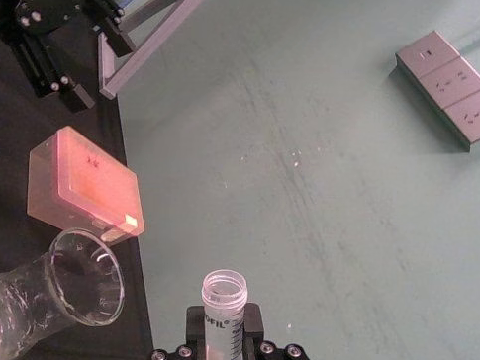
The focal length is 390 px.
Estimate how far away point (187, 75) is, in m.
1.109
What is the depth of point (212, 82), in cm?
105.0
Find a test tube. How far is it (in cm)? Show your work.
Location: (225, 294)
Edges: (205, 333), (242, 333)
Apparent size = 242 - 205 = 37 px
Real size ≈ 1.4 cm
Depth = focal length · real size / apparent size = 390 · 1.4 / 37 = 14.8 cm
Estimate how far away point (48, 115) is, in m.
0.463
